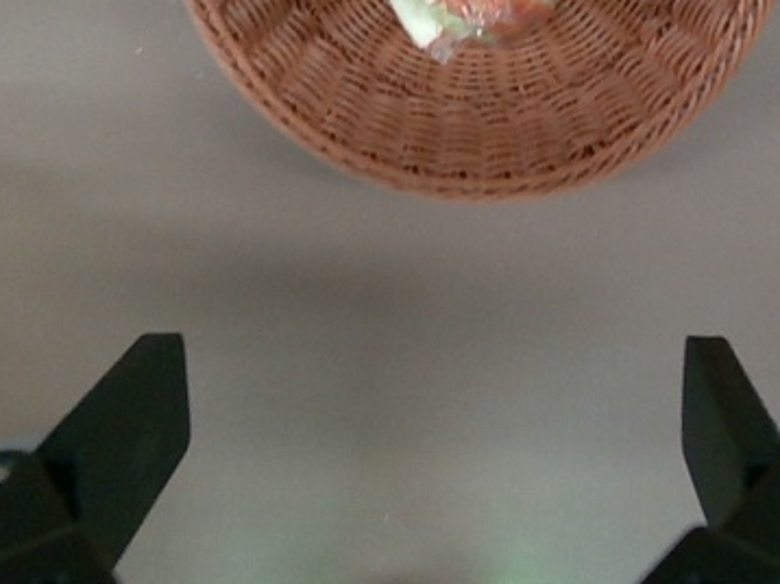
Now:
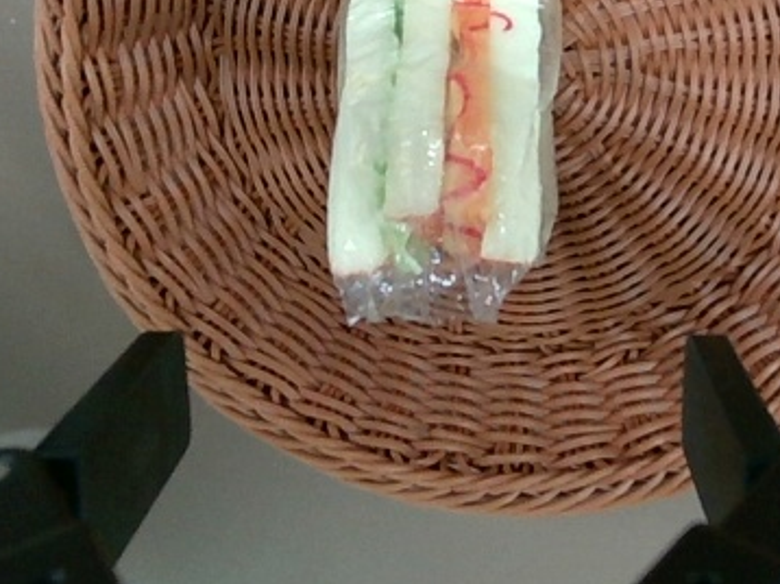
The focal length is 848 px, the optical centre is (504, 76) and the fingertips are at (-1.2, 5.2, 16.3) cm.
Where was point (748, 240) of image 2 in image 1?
out of view
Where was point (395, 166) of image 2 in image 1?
out of view
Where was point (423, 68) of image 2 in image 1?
out of view
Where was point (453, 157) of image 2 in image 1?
out of view
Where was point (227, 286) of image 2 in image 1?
[407, 135]
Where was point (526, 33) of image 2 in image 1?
out of view
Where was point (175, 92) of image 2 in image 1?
[308, 50]
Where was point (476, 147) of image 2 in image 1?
out of view
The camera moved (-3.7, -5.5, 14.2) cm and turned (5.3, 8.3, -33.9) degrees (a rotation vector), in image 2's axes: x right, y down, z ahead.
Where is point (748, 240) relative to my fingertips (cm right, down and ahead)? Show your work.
In image 1: out of view, so can't triangulate
Depth ≈ 30.0 cm
Right of the camera = (x − centre x) × depth / focal length = (748 − 504) × 30.0 / 848 = 8.6 cm
Down from the camera = (y − centre y) × depth / focal length = (240 − 76) × 30.0 / 848 = 5.8 cm
Offset = (right, down, depth) − fingertips = (8.6, 5.8, 30.0) − (-1.2, 5.2, 16.3) = (9.8, 0.6, 13.7) cm
Between the fingers? no
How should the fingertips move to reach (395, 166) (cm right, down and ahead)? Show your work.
In image 1: out of view, so can't triangulate
Depth ≈ 19.0 cm
Right of the camera = (x − centre x) × depth / focal length = (395 − 504) × 19.0 / 848 = -2.4 cm
Down from the camera = (y − centre y) × depth / focal length = (166 − 76) × 19.0 / 848 = 2.0 cm
Offset = (right, down, depth) − fingertips = (-2.4, 2.0, 19.0) − (-1.2, 5.2, 16.3) = (-1.2, -3.2, 2.7) cm
Between the fingers? no
